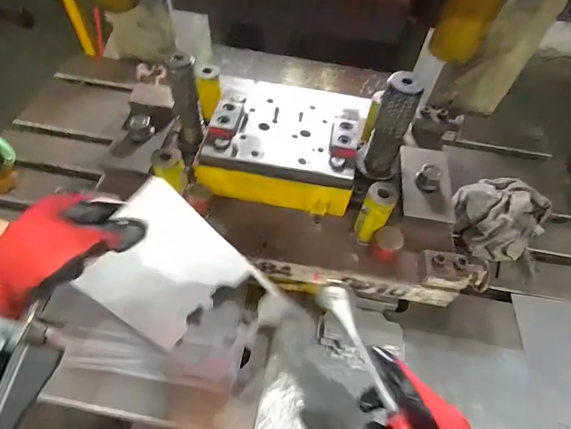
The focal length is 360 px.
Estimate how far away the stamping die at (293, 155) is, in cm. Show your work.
Edges: (206, 132), (355, 161)
Physical span: about 24.2 cm
Span in the image = sqrt((355 - 206)^2 + (161 - 132)^2) = 152 px
Distance = focal length * physical span / span in the image = 360 * 24.2 / 152 = 57.3 cm
